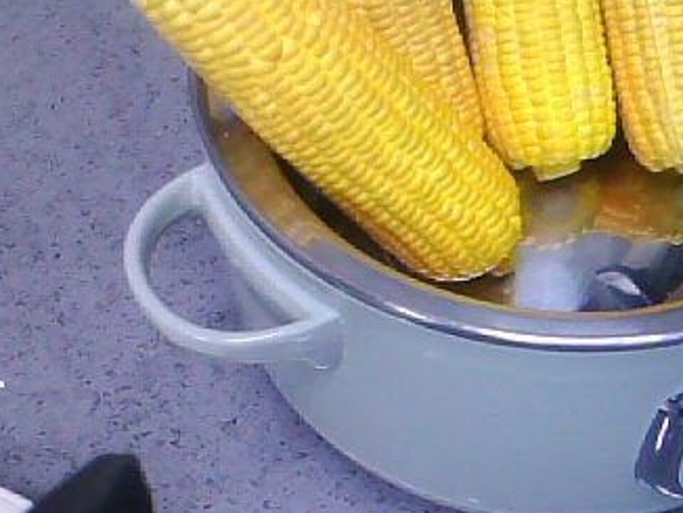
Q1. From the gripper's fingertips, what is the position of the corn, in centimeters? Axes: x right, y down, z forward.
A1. (-6.0, -8.9, 16.0)

